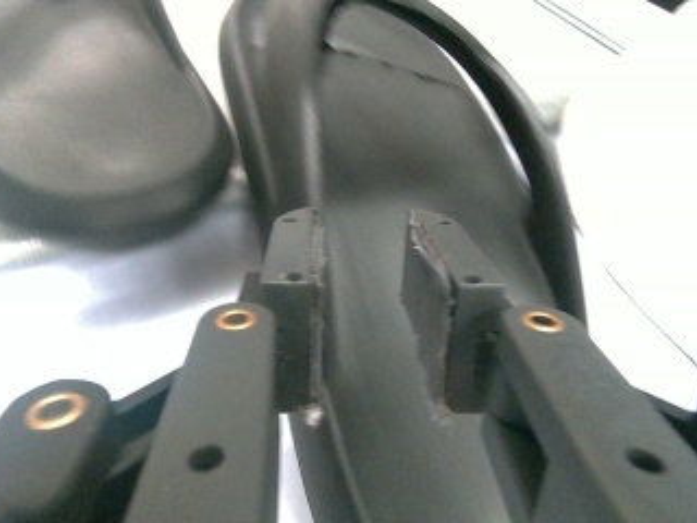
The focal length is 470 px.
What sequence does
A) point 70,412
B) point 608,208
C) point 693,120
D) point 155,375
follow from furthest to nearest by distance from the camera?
point 693,120 > point 608,208 > point 155,375 > point 70,412

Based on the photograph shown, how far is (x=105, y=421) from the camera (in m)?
0.06

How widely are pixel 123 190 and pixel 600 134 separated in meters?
0.26

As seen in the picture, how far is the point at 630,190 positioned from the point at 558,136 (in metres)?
0.05

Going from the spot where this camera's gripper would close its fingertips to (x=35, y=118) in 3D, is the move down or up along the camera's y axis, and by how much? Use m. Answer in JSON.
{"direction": "up", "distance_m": 0.044}

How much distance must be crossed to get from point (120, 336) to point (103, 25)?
0.14 metres

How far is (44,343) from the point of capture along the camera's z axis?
141 mm

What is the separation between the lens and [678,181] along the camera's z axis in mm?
265

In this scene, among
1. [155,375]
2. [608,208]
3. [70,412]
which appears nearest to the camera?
[70,412]

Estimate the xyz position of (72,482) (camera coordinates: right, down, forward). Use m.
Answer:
(-0.031, 0.025, 0.051)

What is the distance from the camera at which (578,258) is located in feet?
0.68

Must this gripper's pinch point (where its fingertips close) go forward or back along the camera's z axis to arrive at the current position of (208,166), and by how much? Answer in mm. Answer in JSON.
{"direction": "forward", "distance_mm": 48}

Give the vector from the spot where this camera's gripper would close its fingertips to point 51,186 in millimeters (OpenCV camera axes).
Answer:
(-88, -17, 27)

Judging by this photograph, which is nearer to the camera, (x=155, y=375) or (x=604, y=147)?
(x=155, y=375)

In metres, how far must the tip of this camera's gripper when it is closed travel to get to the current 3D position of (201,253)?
0.09

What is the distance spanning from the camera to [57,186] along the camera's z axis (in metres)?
0.14

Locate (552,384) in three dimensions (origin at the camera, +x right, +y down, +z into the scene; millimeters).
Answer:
(28, 17, 65)

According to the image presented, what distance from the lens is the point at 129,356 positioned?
0.14 metres

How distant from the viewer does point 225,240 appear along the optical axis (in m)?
0.18

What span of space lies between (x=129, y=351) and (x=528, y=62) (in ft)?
1.00

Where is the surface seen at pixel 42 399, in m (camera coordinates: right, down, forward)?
(-0.042, 0.019, 0.062)

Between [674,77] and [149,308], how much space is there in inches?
15.34

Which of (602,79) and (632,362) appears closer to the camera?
(632,362)

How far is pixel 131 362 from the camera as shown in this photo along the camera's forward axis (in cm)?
14.3

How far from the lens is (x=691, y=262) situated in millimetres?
223

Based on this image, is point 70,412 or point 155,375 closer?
point 70,412

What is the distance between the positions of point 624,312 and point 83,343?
20.1 cm
